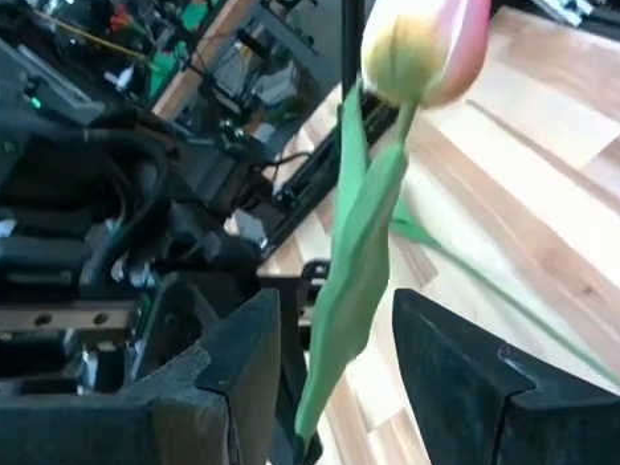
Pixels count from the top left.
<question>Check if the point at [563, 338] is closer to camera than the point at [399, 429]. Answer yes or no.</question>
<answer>Yes.</answer>
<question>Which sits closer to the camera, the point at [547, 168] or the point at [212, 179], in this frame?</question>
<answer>I'd say the point at [547, 168].</answer>
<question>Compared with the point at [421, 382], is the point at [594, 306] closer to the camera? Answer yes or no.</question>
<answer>No.</answer>
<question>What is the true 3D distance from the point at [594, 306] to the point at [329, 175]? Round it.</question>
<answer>I'd say 13 in.</answer>
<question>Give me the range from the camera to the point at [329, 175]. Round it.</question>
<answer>Around 22 in.</answer>
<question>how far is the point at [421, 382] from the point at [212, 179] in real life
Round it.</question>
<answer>Straight line: 18 in.</answer>
